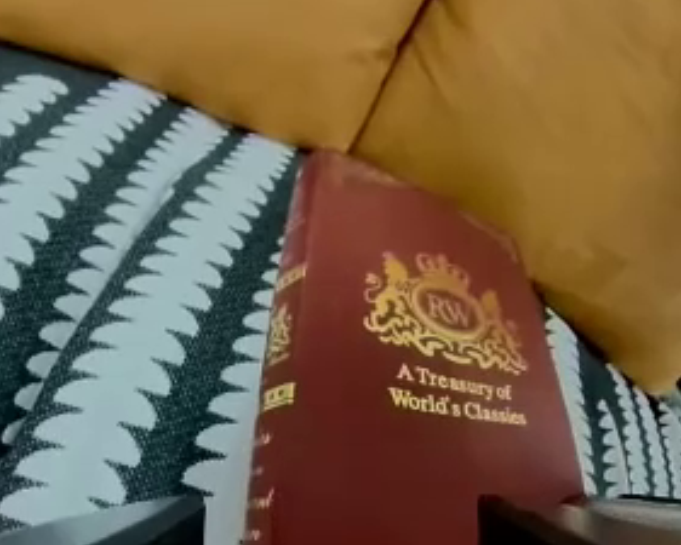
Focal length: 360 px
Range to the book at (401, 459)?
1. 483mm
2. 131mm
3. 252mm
2
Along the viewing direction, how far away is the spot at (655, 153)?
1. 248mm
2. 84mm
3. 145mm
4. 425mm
1
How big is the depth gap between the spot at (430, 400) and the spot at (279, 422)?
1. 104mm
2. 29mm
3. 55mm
2
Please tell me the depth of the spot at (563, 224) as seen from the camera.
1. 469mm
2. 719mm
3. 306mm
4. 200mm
3
